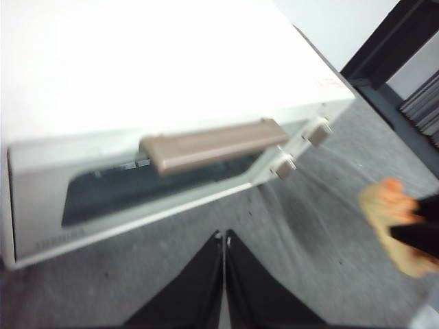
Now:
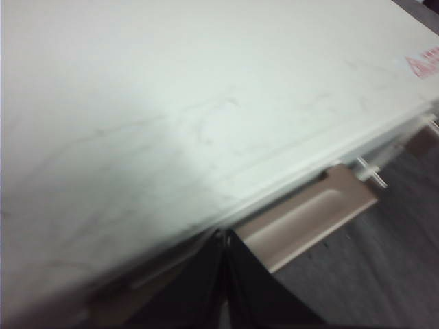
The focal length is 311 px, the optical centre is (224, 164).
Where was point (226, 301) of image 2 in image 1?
on the gripper
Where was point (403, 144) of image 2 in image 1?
[308, 138]
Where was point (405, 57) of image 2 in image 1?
[313, 77]
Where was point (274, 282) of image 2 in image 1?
on the gripper
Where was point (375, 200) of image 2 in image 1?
[287, 137]
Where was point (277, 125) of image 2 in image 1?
[242, 86]
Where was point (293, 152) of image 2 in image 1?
[249, 100]
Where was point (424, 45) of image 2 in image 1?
[324, 74]
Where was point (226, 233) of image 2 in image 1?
on the gripper
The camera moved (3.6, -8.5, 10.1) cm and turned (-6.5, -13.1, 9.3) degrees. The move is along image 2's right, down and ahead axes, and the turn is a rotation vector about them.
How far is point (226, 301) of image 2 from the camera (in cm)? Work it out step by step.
In image 1: it moves with the camera, so can't triangulate
Depth ≈ 11.0 cm
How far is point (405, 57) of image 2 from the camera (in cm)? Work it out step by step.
In image 1: (313, 77)
Lens distortion: small
With the camera's turn undone = (313, 77) rotated by (6.5, 13.1, -9.3) degrees = (381, 5)
Parallax in y = 5 - 57 = -52 px
Pixels from centre = 5 - 164 = -159 px
Depth = (focal length · move down - pixels from centre · move ahead) / parallax = (311 · (-8.5) - (-159) · 10.1) / (-52) = (-2643.5 - (-1605.9)) / (-52) = -1037.6 / (-52) = 20.0 cm
